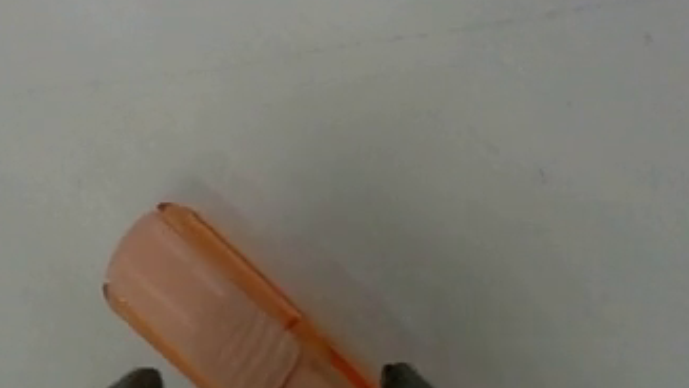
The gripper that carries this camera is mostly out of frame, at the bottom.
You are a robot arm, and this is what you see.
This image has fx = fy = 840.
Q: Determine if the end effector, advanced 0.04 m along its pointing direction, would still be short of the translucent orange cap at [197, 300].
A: no
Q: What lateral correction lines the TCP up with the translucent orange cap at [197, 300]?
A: left 0.016 m
